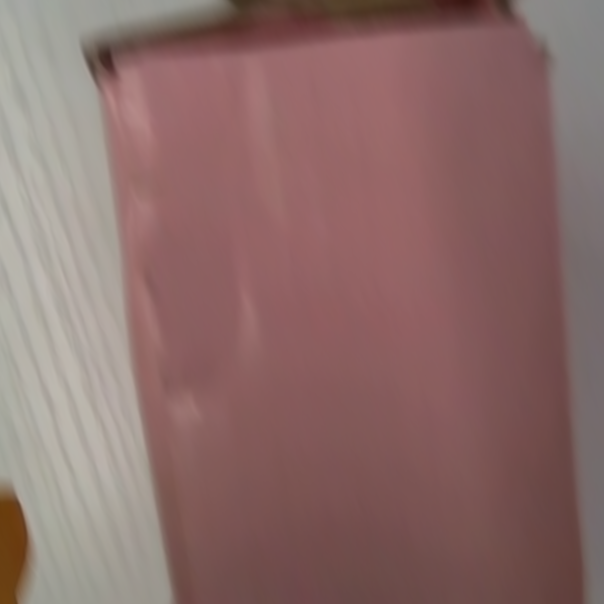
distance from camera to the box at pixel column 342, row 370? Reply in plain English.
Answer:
That's 6.5 cm.
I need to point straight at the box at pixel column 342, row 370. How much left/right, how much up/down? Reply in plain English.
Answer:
0.1 cm left and 3.5 cm up in the gripper's own frame.
